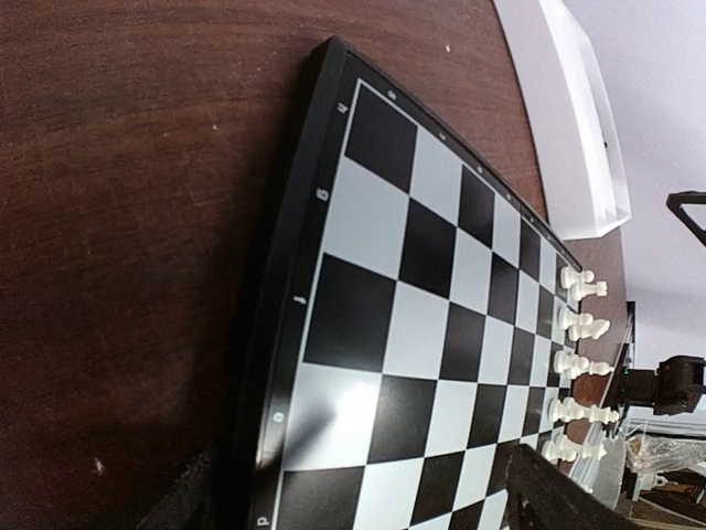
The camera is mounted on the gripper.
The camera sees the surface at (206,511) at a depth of 80 mm.
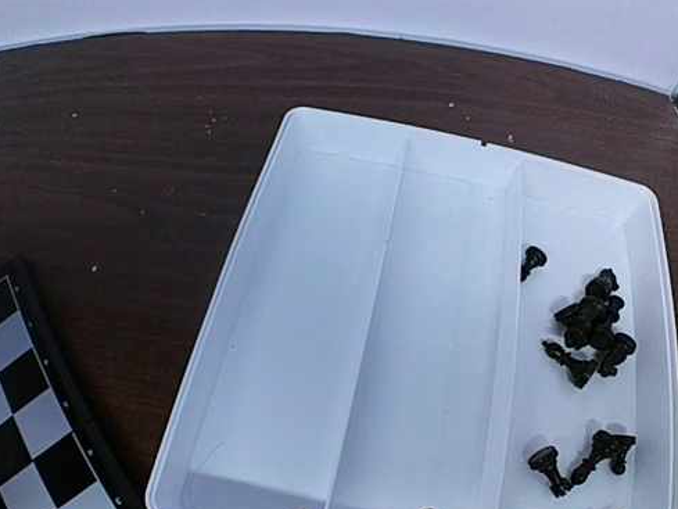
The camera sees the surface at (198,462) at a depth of 229 mm.
